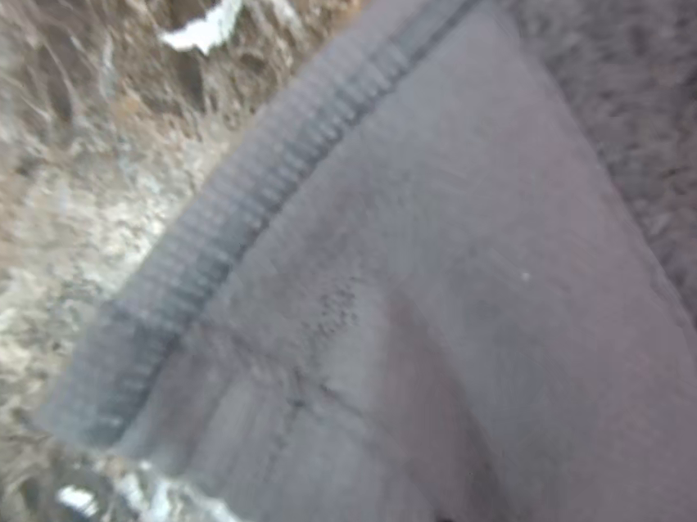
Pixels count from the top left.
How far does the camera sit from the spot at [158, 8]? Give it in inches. 4.3 inches
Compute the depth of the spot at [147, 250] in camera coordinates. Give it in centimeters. 11.5 centimeters
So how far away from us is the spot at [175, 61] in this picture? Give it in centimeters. 11.0 centimeters
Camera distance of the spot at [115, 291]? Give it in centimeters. 11.7 centimeters
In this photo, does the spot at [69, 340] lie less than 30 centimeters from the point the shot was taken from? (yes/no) yes
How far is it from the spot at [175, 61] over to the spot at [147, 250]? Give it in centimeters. 3.5 centimeters
